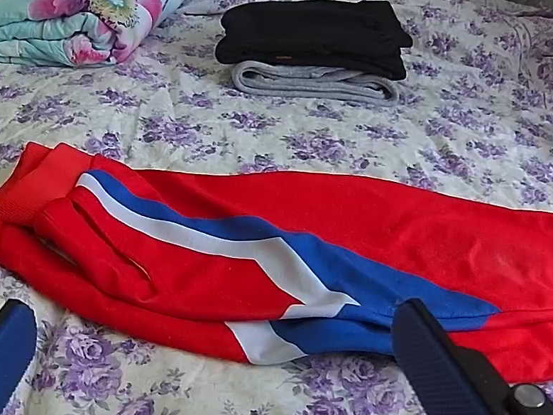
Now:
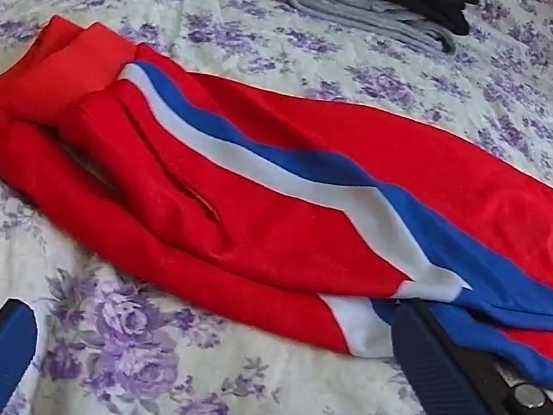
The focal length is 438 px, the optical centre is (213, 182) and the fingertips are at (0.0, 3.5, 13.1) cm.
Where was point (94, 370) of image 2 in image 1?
[63, 381]
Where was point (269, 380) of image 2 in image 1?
[183, 383]
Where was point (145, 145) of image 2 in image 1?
[96, 233]
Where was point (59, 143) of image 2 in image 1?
[36, 237]
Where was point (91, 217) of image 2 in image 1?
[60, 285]
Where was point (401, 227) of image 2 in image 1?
[302, 265]
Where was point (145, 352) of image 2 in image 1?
[100, 370]
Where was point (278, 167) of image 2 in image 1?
[205, 234]
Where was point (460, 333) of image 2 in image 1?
[345, 340]
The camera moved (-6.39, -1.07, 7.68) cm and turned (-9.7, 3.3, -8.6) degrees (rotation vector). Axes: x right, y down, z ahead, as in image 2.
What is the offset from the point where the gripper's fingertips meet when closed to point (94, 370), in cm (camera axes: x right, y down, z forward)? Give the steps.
Match in image 1: (63, 381)
Lens distortion: too large to triangulate
Depth ≈ 14.6 cm
Right of the camera ≈ -4.4 cm
Down from the camera ≈ 6.9 cm
From the fingertips = (right, down, depth) - fingertips = (-4.4, 6.9, 14.6) - (0.0, 3.5, 13.1) = (-4.4, 3.4, 1.5) cm
Would the fingertips close on that exact spot? no
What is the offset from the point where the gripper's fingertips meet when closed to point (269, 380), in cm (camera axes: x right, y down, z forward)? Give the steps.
Match in image 1: (183, 383)
Lens distortion: too large to triangulate
Depth ≈ 15.8 cm
Right of the camera ≈ 2.2 cm
Down from the camera ≈ 7.7 cm
From the fingertips = (right, down, depth) - fingertips = (2.2, 7.7, 15.8) - (0.0, 3.5, 13.1) = (2.2, 4.2, 2.7) cm
Would the fingertips close on that exact spot? no
